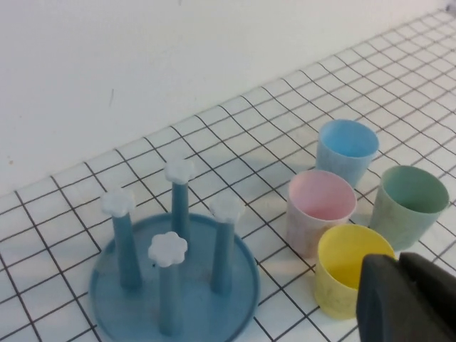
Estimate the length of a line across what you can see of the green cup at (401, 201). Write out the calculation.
Actual span ≈ 7.6 cm
Edge pixels: (380, 182), (429, 226)
Span in pixels = √((429 − 380)² + (226 − 182)²) = 66 px
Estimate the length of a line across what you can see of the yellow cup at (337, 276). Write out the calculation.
Actual span ≈ 10.0 cm
Edge pixels: (319, 305), (369, 229)
Span in pixels = √((369 − 319)² + (305 − 229)²) = 91 px
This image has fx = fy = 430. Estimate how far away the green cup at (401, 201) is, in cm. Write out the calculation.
Distance = focal length × actual span ÷ span in pixels = 430 × 7.6 ÷ 66 = 49.5 cm
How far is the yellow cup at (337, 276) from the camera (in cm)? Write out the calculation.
Distance = focal length × actual span ÷ span in pixels = 430 × 10.0 ÷ 91 = 47.3 cm
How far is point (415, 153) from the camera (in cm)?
68.7
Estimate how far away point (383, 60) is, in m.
0.889
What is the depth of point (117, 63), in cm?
56.4
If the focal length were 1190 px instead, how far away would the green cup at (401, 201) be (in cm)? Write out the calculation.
Distance = focal length × actual span ÷ span in pixels = 1190 × 7.6 ÷ 66 = 137.0 cm
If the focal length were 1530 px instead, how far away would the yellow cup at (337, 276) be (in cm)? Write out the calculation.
Distance = focal length × actual span ÷ span in pixels = 1530 × 10.0 ÷ 91 = 168.1 cm
